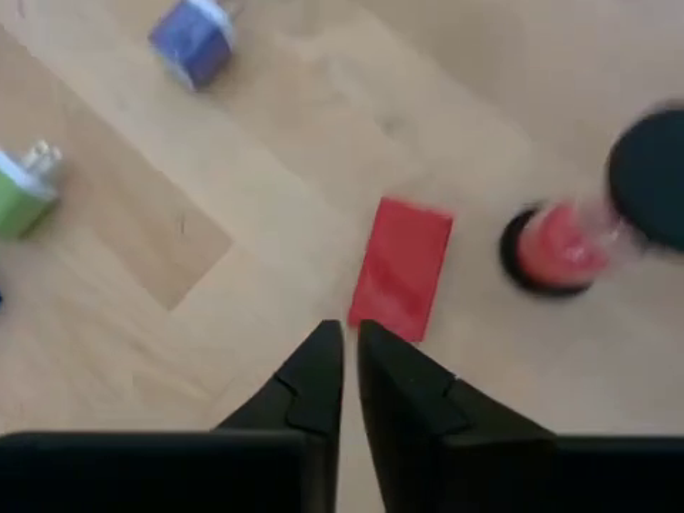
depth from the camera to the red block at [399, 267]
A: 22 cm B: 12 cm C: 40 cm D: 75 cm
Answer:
A
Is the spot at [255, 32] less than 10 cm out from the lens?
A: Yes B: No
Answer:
B
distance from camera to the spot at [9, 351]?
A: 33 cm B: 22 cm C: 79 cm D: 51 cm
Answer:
B
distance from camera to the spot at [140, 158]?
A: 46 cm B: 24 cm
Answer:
B
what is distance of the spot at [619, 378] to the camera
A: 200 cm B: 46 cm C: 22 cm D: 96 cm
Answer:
C
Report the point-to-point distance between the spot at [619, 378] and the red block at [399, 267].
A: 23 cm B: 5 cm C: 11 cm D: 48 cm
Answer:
C
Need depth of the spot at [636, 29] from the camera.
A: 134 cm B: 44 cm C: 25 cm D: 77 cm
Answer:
C
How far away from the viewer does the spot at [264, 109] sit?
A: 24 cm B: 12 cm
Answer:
A
